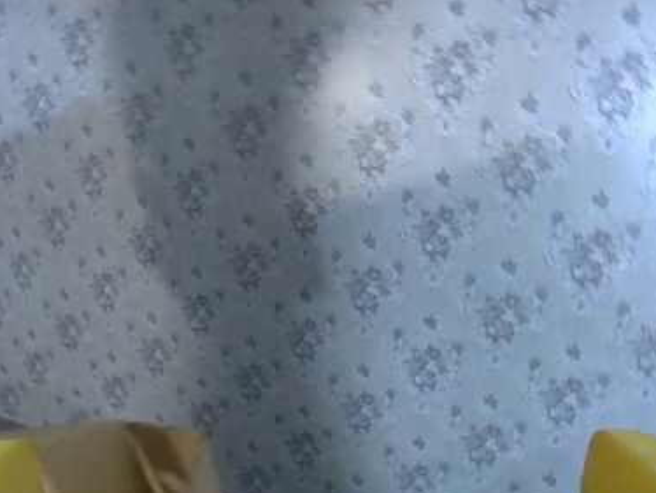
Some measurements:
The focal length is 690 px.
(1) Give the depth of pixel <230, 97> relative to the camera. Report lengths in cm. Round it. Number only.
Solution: 58
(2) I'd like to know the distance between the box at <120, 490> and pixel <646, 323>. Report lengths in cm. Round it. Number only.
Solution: 41
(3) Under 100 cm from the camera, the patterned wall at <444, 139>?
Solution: yes
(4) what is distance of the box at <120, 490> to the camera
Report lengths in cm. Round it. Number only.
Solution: 28
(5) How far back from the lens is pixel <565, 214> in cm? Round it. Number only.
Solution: 52
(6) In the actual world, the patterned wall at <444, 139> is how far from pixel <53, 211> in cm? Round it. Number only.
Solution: 42
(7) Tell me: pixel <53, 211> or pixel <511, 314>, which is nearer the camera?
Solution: pixel <511, 314>
